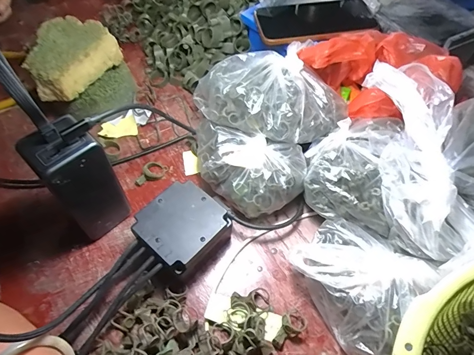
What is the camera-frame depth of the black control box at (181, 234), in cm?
35.3
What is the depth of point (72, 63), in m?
0.395
